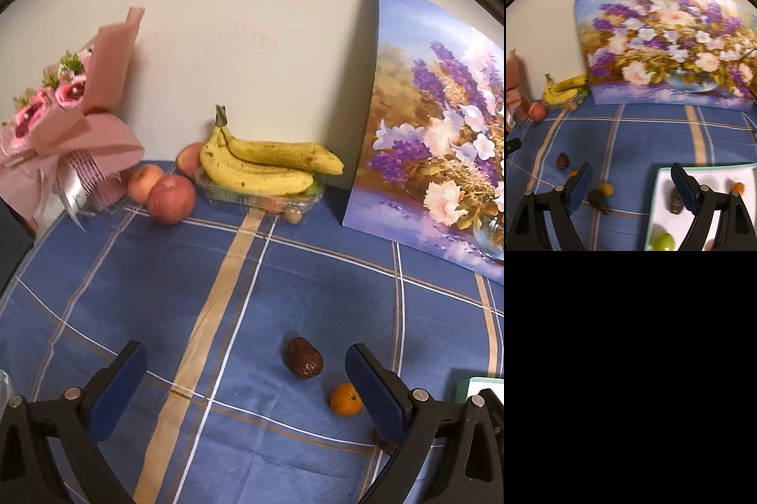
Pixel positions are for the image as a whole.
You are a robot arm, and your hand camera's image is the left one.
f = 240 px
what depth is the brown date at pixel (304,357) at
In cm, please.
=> The brown date at pixel (304,357) sits about 21.1cm away.
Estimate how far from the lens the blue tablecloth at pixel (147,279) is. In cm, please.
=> Maybe 29.1cm.
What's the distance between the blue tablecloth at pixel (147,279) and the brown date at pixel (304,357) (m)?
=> ~0.216m
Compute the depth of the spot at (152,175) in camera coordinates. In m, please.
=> About 0.348m from the camera.
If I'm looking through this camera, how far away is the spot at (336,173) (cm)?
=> Approximately 30.7cm.
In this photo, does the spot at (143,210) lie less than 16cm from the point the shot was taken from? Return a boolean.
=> False
